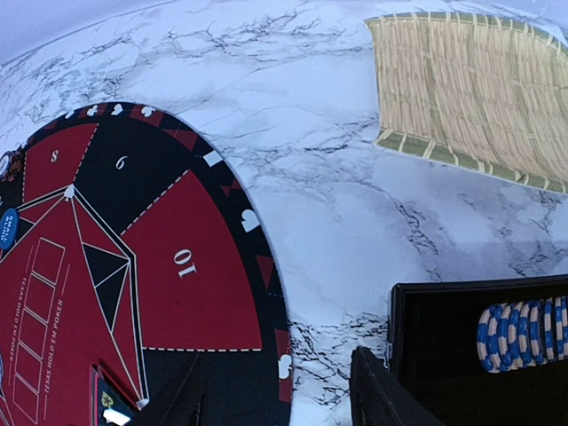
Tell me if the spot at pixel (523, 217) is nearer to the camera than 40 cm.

yes

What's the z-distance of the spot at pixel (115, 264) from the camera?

about 21 cm

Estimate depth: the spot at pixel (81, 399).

about 18 cm

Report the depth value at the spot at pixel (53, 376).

about 19 cm

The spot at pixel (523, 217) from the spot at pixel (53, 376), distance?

about 40 cm

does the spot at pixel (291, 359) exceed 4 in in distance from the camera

yes

